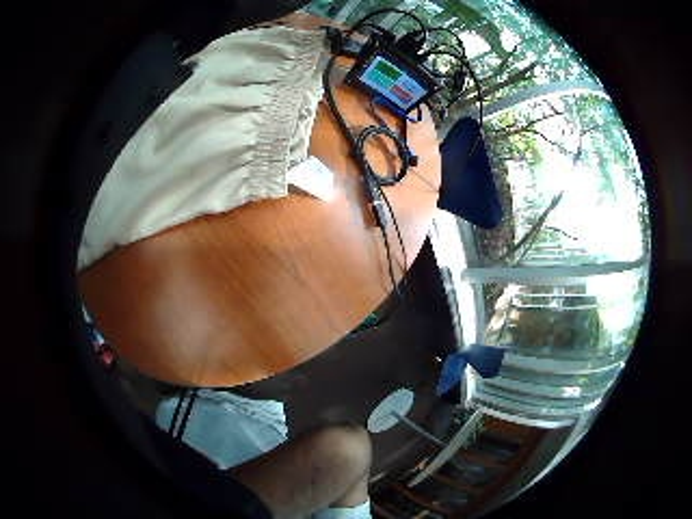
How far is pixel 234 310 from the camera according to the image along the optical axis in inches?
5.40

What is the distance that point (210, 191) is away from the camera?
12.1cm

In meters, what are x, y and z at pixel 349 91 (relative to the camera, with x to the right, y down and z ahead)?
(0.000, -0.239, 0.219)

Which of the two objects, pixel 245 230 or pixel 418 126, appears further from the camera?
pixel 418 126

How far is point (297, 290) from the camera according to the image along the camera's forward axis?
170 millimetres

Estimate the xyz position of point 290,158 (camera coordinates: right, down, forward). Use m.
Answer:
(-0.061, -0.082, 0.160)

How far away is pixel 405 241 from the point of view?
24.8cm

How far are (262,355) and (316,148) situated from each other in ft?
0.819

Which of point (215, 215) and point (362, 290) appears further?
point (362, 290)

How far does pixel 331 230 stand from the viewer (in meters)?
0.192

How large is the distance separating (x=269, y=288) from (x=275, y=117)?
181mm

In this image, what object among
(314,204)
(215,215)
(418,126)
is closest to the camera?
(215,215)

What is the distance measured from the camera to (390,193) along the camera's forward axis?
239 mm

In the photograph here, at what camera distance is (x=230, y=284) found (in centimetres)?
13.8

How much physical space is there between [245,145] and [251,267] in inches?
4.75

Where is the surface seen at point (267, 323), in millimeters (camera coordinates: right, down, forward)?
(-86, 91, 152)

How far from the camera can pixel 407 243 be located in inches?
9.84

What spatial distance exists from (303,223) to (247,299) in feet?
0.323

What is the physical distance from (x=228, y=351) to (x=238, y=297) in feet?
0.215

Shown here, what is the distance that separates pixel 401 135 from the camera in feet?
0.875

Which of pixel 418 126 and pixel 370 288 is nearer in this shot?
pixel 370 288

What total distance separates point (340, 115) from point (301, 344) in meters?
0.297

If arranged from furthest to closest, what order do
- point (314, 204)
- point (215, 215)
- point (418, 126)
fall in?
point (418, 126), point (314, 204), point (215, 215)
